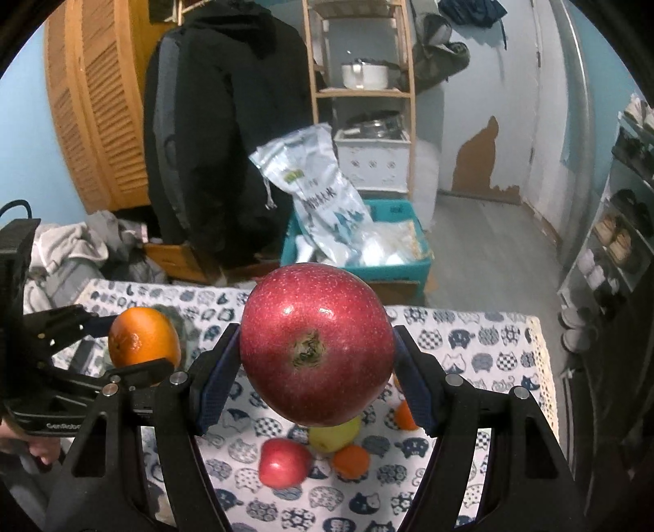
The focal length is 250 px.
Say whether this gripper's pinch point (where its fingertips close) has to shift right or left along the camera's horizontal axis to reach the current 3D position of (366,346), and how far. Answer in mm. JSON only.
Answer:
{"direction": "right", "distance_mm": 17}

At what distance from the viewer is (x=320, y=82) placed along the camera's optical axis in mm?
736

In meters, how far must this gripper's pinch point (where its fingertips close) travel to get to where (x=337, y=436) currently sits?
0.209

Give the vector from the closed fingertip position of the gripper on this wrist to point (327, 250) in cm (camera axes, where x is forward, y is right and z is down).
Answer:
(48.4, 2.7, -7.2)

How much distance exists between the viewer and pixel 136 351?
135 millimetres

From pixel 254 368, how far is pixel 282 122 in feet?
2.172

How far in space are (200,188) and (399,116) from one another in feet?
2.158

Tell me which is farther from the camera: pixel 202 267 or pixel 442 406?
pixel 202 267

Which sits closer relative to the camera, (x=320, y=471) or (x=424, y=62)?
(x=320, y=471)

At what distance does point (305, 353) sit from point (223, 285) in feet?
3.448

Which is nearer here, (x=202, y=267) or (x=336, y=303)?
(x=336, y=303)

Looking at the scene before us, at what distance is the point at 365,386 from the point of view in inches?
3.38

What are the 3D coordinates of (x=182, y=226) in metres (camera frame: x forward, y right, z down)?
(0.723, -0.426, -0.123)

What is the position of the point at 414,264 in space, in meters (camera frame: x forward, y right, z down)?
(0.532, 0.218, -0.002)

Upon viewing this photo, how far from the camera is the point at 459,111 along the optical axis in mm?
1102

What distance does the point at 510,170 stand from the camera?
122.1 centimetres

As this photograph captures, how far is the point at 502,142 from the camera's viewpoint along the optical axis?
1123mm

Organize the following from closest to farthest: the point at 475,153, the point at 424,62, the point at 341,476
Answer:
1. the point at 341,476
2. the point at 424,62
3. the point at 475,153

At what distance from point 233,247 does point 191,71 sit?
0.539 m

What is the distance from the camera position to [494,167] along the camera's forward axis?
125.4 centimetres

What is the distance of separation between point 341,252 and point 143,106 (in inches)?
29.97

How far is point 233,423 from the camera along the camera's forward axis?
0.305m

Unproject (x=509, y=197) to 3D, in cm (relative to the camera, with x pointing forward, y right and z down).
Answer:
(133.7, 135.7, -47.1)

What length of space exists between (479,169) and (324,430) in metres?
1.687

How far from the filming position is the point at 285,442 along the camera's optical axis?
0.822ft

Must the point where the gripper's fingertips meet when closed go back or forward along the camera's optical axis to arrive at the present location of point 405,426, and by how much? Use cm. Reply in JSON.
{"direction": "forward", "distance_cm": 14.1}

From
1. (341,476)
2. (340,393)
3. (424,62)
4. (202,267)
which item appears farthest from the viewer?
(202,267)
